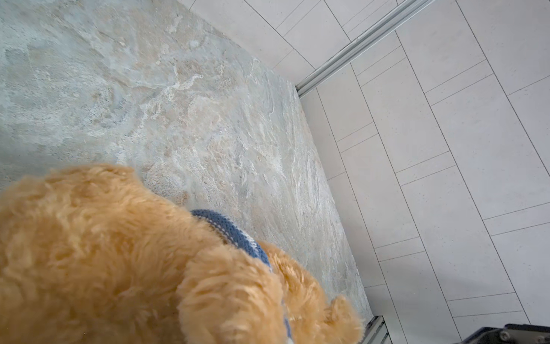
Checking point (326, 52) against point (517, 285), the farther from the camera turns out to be point (326, 52).
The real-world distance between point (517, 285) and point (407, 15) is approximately 69.0 centimeters.
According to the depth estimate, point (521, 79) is 65.7 centimeters from the camera.
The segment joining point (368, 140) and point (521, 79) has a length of 32.8 centimeters.
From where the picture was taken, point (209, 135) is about 42.9 centimeters away.
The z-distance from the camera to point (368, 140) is 81.7 centimeters.
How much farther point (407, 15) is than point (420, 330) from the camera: 10.8 centimeters.
